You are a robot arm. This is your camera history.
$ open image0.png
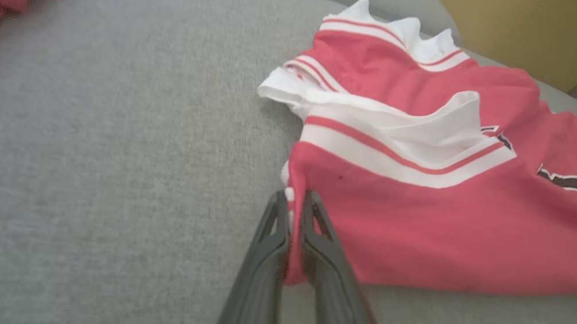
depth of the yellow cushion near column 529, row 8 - 20.3 in
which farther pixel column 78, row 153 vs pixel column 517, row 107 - pixel column 517, row 107
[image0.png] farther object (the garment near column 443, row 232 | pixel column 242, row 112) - pixel column 242, row 112
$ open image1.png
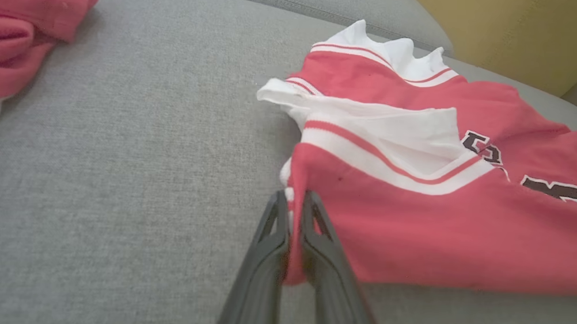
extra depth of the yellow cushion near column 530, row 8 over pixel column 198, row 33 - 11.6 in
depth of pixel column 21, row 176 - 5.0 in
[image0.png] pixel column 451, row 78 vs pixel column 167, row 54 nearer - pixel column 167, row 54
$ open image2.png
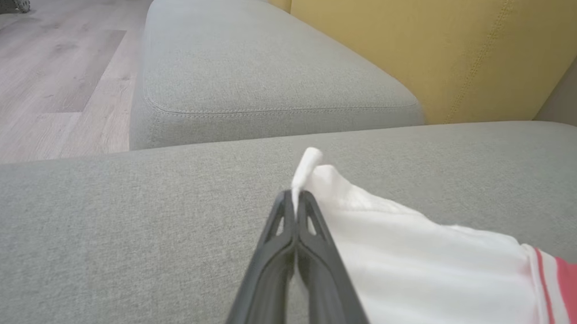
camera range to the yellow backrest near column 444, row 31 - 22.0 in
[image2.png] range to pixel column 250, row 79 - 18.7 in
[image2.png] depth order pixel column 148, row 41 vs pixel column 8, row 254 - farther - pixel column 148, row 41
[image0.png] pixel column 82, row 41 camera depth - 6.1 in
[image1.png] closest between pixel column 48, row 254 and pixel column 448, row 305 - pixel column 48, row 254
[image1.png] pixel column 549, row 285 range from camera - 5.9 in
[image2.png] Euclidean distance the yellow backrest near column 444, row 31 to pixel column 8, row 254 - 27.8 in
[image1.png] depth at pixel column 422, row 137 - 6.7 in
